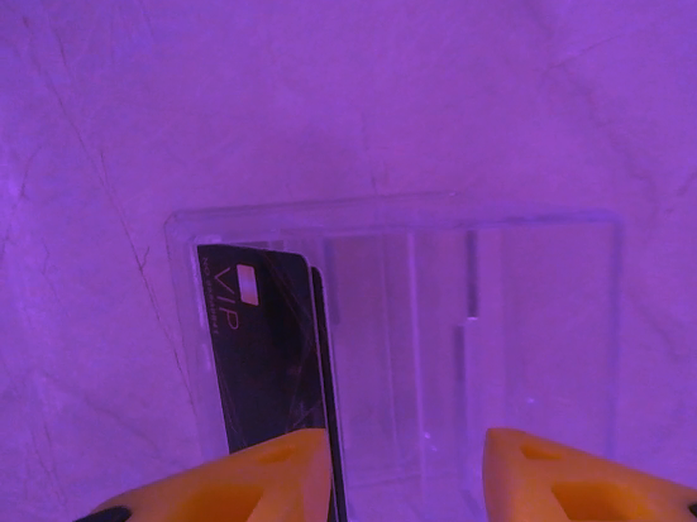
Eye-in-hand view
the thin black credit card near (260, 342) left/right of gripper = Left
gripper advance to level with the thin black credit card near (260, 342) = 0.042 m
